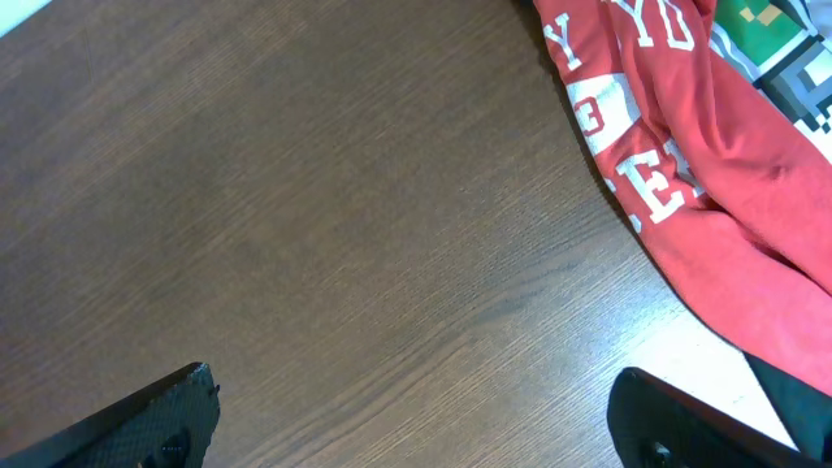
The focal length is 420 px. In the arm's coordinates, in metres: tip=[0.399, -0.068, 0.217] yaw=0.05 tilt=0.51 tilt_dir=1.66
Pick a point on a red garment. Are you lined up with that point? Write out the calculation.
Red garment: pixel (737, 239)
Spot straight below the gripper: (419, 304)
Error right in the picture ≈ 0.227 m
Error up in the picture ≈ 0.049 m
Picture right, in the arm's axes = (cos(yaw), sin(yaw)) = (cos(0.05), sin(0.05)) = (0.999, 0.050)
Picture up, in the arm's axes = (-sin(yaw), cos(yaw)) = (-0.050, 0.999)
Move = error right * picture right + error up * picture up = 0.227 * (0.999, 0.050) + 0.049 * (-0.050, 0.999) = (0.224, 0.060) m
Target = tip + move = (0.399, -0.068) + (0.224, 0.060) = (0.623, -0.008) m
Length of the move = sqrt(0.224^2 + 0.060^2) = 0.232 m
Lined up (within 0.02 m)? 0.232 >= 0.02, so no
